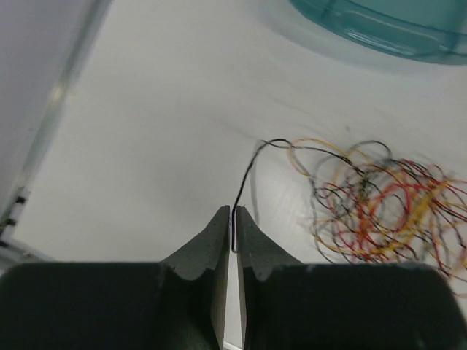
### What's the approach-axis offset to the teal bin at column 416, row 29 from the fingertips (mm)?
143 mm

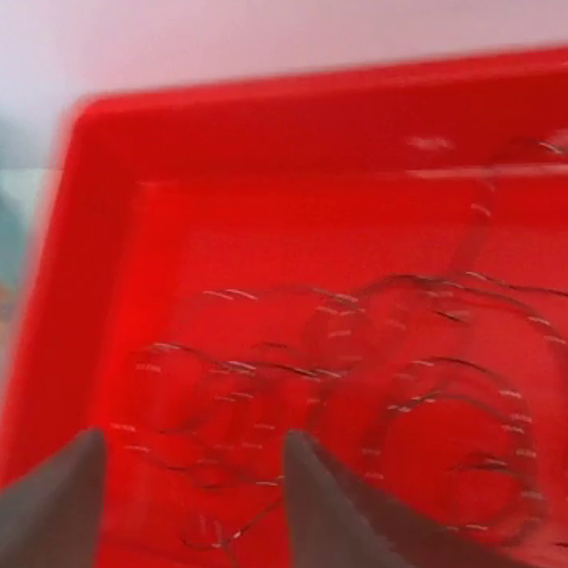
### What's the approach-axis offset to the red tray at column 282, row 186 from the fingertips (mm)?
273 mm

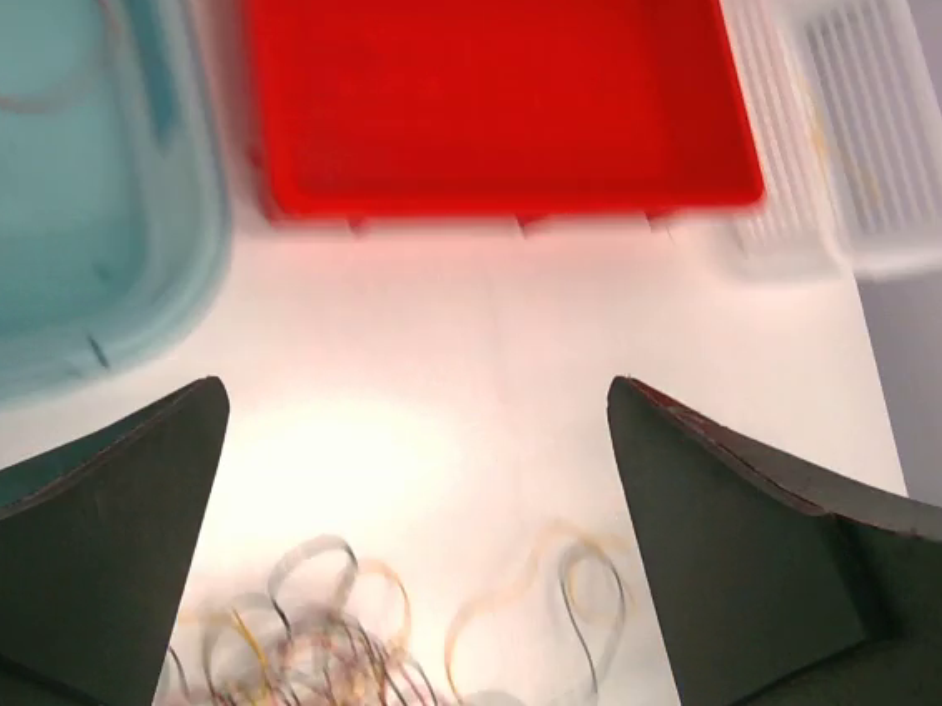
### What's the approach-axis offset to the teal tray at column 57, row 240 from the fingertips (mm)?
196 mm

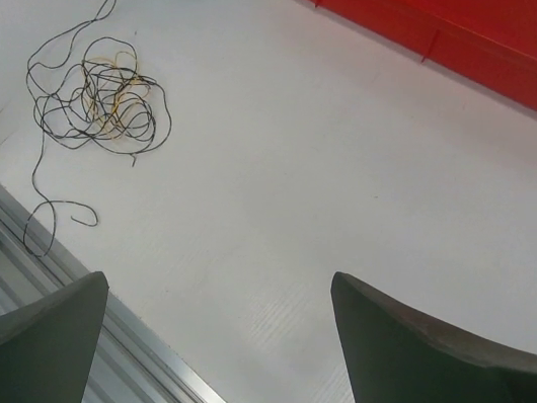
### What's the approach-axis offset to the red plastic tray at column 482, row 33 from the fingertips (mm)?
291 mm

